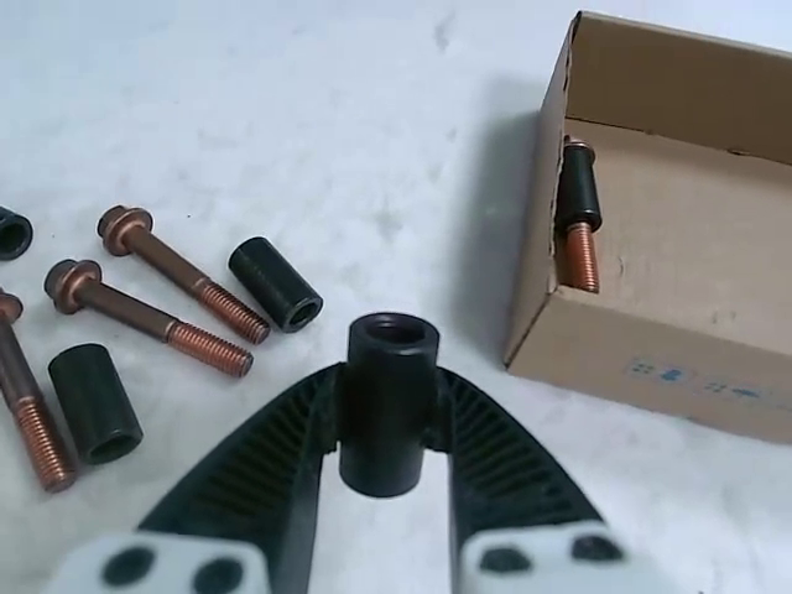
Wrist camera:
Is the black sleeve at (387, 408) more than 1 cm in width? Yes.
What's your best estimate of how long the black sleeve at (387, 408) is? Looks like 4.0 cm.
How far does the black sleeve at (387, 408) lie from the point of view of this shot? Around 11.5 cm.
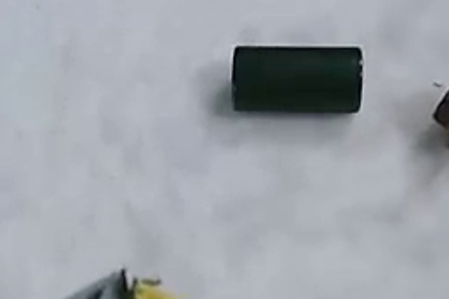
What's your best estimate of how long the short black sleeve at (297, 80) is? Looks like 3.2 cm.
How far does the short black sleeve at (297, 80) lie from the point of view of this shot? Around 19.9 cm.
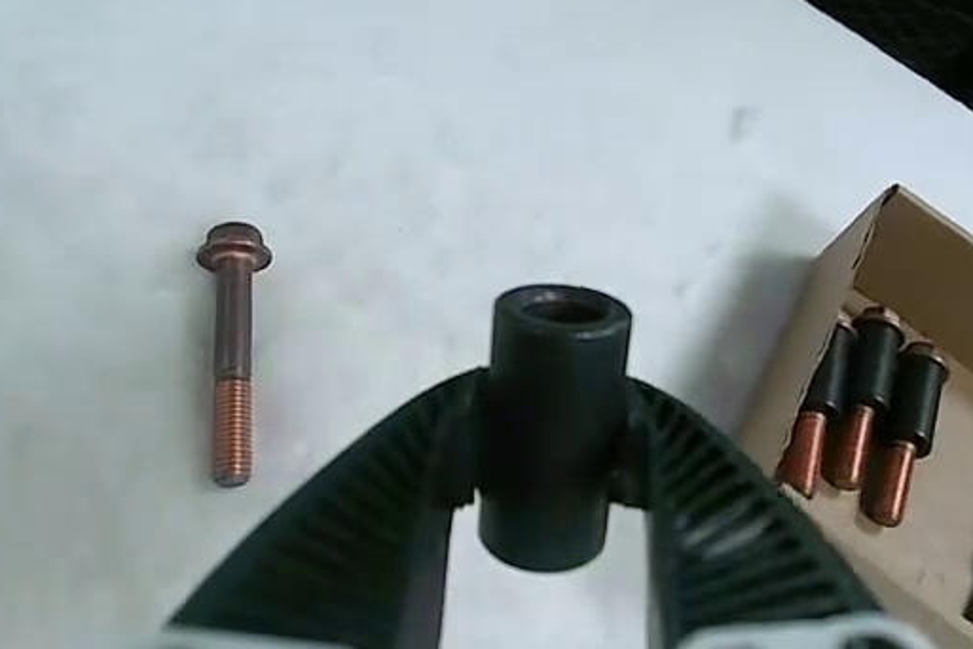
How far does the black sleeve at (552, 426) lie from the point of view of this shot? Around 11.8 cm.
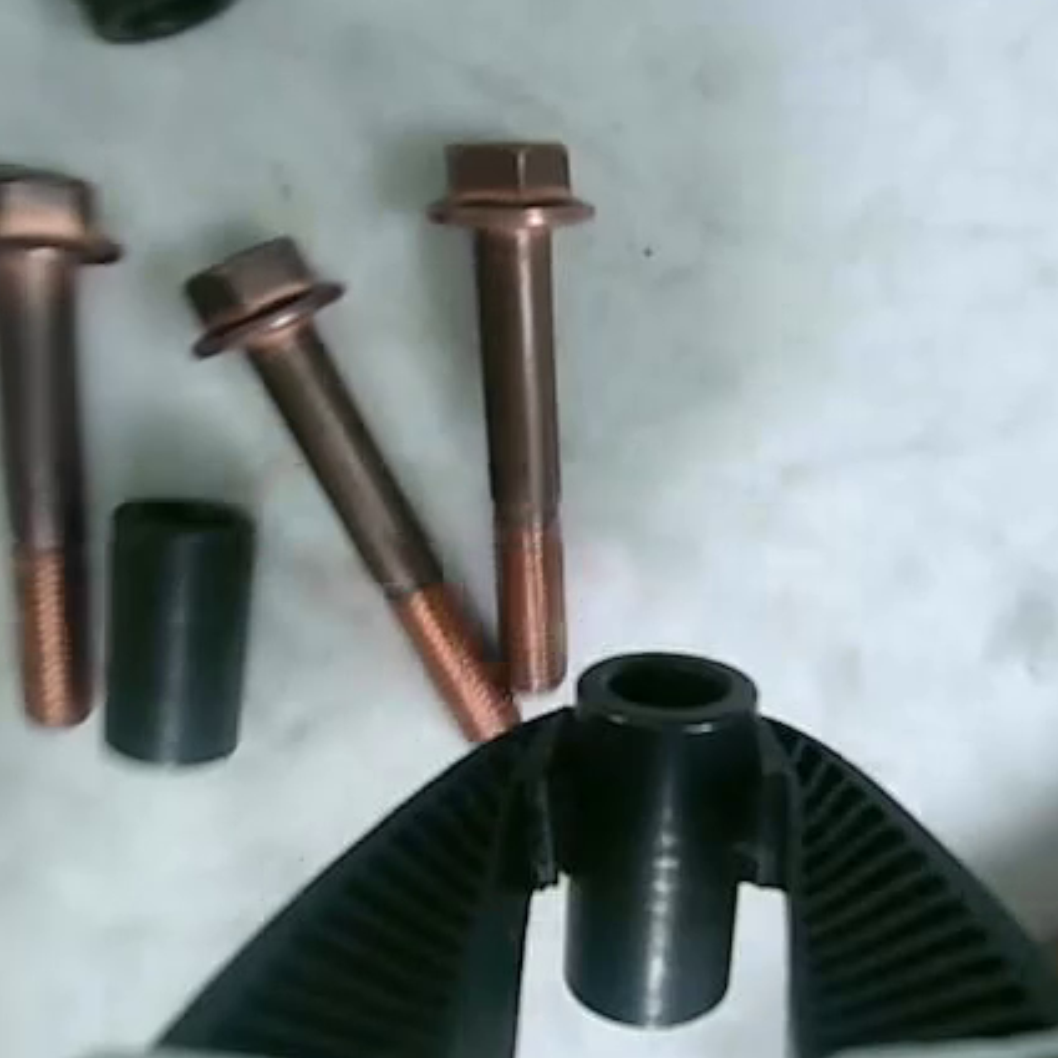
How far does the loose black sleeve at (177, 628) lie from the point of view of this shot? Around 14.4 cm.
